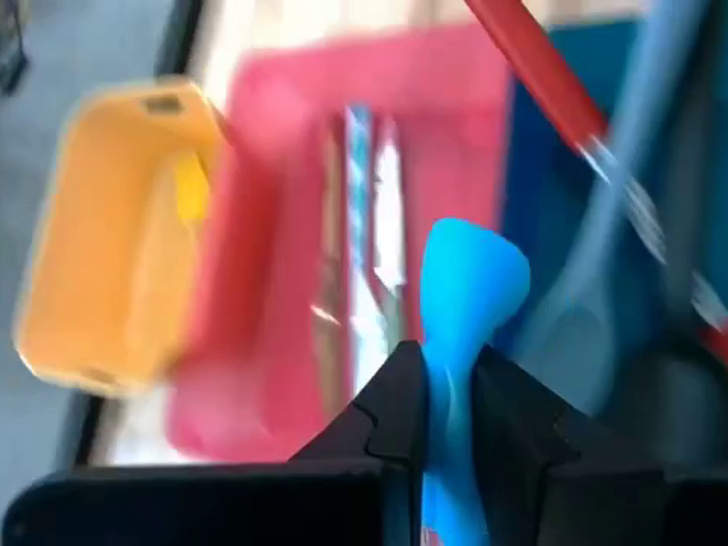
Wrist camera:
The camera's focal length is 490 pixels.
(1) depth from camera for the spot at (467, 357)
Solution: 9.0 centimetres
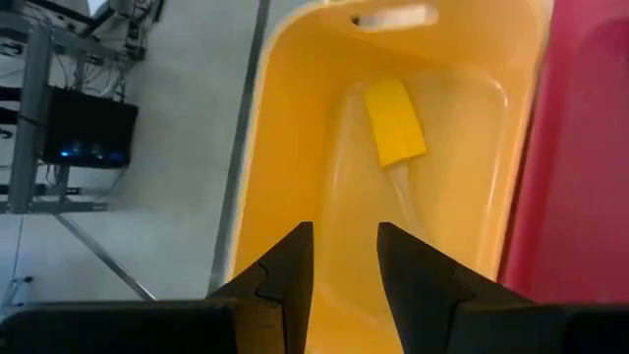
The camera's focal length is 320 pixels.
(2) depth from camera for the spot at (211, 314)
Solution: 3.5 centimetres
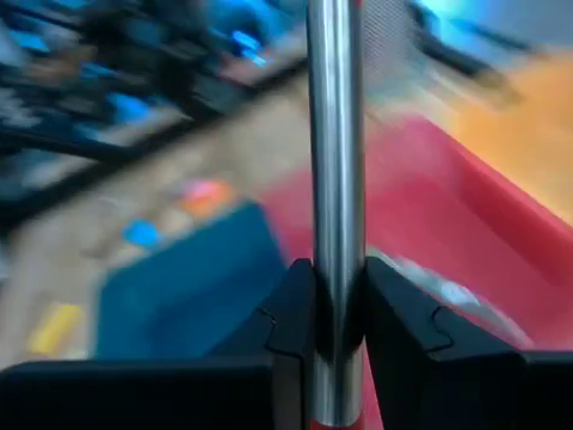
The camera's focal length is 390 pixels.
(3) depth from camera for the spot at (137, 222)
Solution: 55.6 centimetres
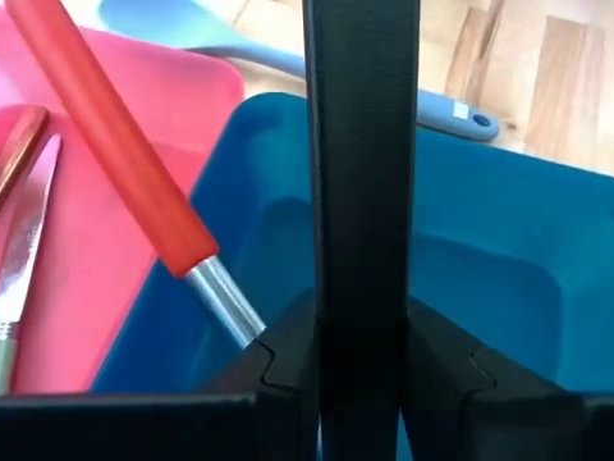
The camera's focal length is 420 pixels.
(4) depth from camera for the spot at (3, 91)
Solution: 24.9 centimetres
